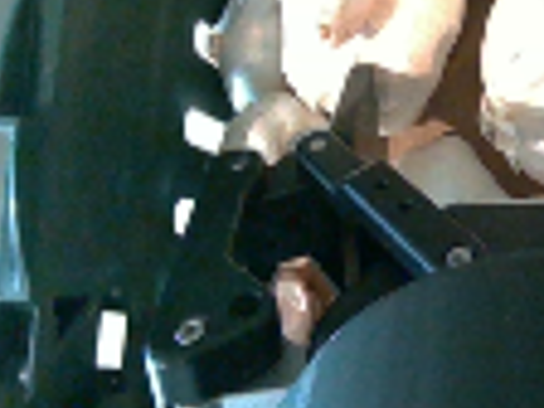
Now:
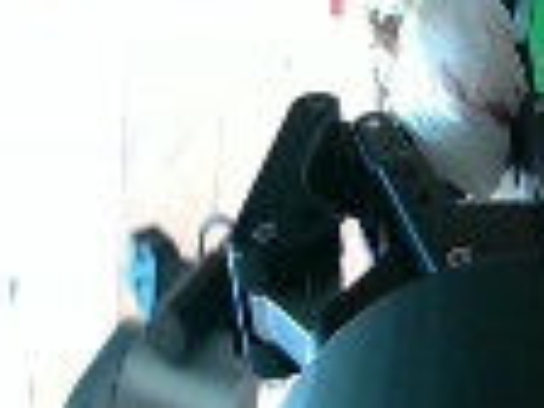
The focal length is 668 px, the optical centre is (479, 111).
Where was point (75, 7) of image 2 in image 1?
out of view
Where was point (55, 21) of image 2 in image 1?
out of view
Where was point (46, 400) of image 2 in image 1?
out of view
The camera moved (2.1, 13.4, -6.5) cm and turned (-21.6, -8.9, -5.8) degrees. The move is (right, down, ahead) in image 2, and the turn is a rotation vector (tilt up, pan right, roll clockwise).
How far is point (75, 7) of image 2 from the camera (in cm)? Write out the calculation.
Match in image 1: out of view, so can't triangulate
Estimated depth ≈ 100.9 cm
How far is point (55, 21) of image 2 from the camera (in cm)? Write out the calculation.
Match in image 1: out of view, so can't triangulate
Estimated depth ≈ 102.3 cm
